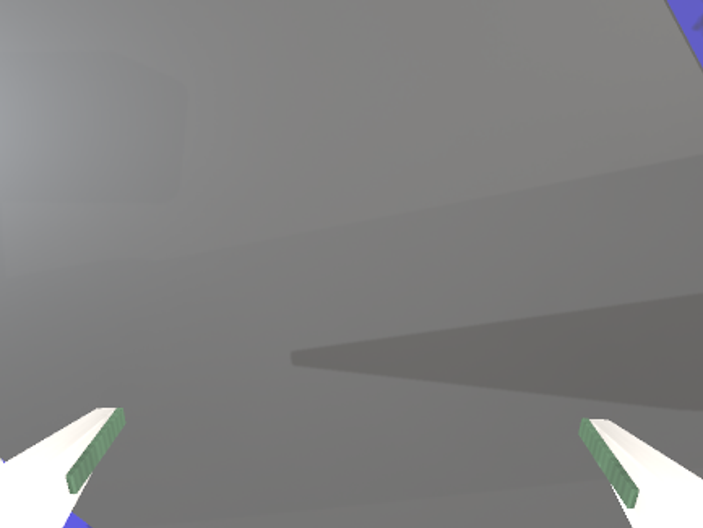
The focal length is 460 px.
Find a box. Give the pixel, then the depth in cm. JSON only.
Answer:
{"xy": [343, 247], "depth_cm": 10.4}

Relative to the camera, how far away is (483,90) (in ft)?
0.29

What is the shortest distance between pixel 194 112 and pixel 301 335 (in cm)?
5.6

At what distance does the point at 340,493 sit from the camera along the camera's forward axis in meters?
0.13

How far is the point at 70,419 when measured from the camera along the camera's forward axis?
0.13 m

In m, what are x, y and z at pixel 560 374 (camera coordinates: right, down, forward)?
(0.051, 0.027, 0.114)

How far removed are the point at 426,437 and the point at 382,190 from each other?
0.07 m

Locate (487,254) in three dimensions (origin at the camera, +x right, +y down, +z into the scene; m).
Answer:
(0.030, -0.002, 0.103)

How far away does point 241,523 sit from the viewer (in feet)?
0.46

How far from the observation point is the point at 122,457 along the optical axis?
0.13m

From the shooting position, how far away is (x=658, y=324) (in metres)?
0.11

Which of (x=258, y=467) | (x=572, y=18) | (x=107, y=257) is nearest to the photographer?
(x=572, y=18)

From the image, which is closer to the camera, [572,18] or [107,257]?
[572,18]

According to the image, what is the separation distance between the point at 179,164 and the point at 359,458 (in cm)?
9.0

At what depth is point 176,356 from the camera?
11.8 cm

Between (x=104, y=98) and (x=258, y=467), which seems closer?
(x=104, y=98)

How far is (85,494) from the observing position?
14.0 cm

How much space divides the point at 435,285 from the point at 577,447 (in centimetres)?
6.1
